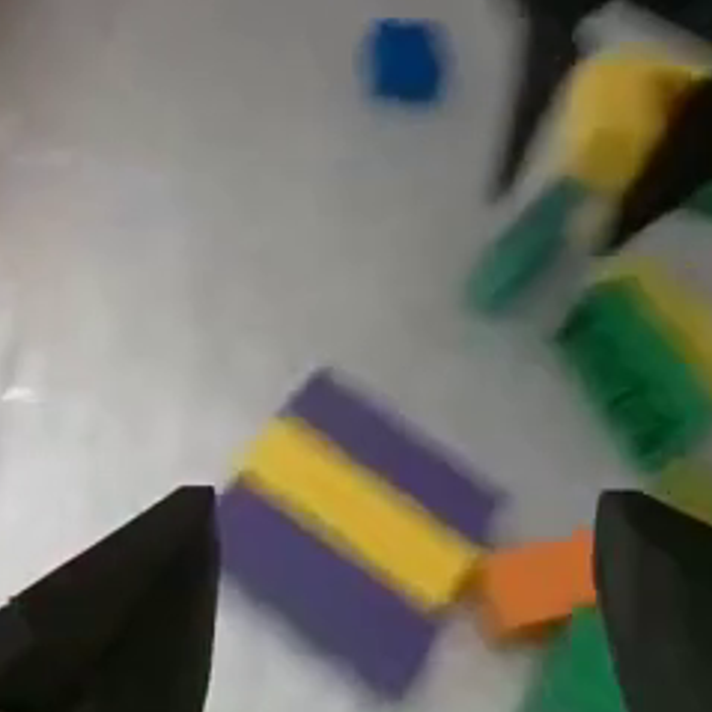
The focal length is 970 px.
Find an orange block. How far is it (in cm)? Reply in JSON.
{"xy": [537, 582], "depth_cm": 29.2}
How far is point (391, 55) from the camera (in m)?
0.434
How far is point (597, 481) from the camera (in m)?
0.338
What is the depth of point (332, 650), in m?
0.271
